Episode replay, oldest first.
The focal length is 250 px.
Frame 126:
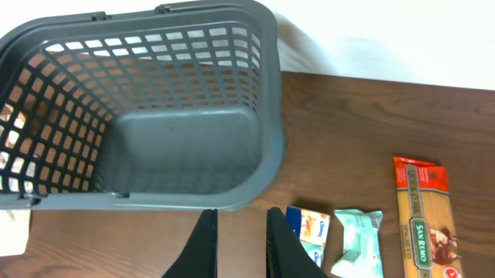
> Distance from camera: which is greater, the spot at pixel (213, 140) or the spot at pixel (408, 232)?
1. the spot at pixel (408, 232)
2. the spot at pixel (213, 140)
2. the spot at pixel (213, 140)
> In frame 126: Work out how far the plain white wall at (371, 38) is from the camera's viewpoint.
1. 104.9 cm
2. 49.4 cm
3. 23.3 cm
2. 49.4 cm
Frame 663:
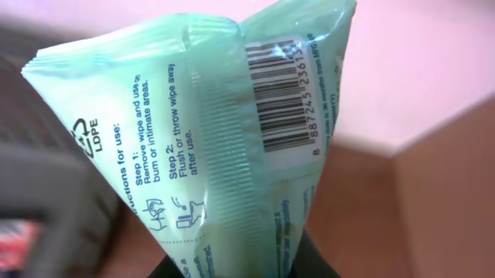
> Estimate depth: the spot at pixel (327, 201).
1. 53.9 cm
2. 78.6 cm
1. 53.9 cm
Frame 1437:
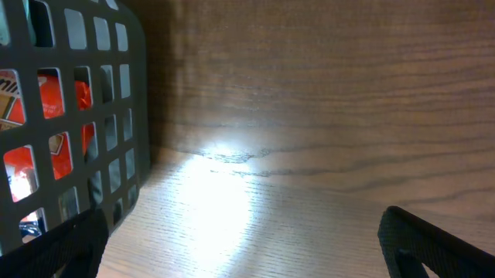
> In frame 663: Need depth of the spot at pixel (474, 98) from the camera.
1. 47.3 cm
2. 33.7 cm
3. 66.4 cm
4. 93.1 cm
1. 47.3 cm
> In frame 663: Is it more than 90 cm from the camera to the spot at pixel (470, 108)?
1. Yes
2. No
2. No
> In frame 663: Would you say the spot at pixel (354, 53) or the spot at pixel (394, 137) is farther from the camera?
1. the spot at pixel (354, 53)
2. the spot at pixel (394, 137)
2. the spot at pixel (394, 137)
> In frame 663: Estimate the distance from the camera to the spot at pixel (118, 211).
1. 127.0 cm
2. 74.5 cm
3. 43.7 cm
3. 43.7 cm
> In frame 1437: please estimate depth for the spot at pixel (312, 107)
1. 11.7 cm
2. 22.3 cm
2. 22.3 cm
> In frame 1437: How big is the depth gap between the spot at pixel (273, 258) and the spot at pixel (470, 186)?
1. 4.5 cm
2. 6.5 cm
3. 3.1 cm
2. 6.5 cm
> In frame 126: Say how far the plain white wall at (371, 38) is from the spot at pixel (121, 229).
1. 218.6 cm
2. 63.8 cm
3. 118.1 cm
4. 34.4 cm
2. 63.8 cm
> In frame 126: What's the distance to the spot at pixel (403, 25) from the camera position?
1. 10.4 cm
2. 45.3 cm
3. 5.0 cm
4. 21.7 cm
2. 45.3 cm
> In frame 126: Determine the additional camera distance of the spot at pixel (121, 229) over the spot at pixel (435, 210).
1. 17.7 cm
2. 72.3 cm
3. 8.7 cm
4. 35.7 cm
3. 8.7 cm
